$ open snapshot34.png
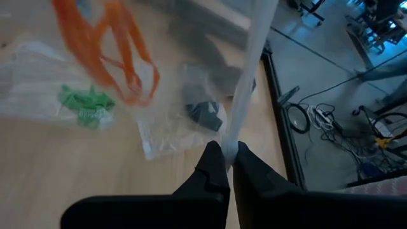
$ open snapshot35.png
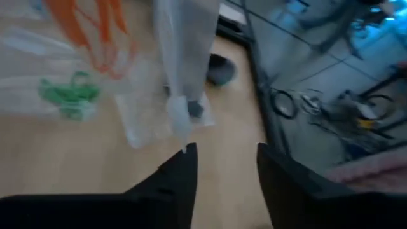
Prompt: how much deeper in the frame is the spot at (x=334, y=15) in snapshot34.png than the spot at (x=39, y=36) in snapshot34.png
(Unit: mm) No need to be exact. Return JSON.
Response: {"estimate_mm": 4127}

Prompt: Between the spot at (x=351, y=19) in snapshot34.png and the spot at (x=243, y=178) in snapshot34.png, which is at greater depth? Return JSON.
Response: {"estimate": "spot at (x=351, y=19) in snapshot34.png"}

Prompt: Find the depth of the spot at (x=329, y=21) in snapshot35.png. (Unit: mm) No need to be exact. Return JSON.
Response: {"estimate_mm": 3914}

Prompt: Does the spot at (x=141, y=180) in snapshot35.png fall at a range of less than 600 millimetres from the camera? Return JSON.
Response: {"estimate": true}

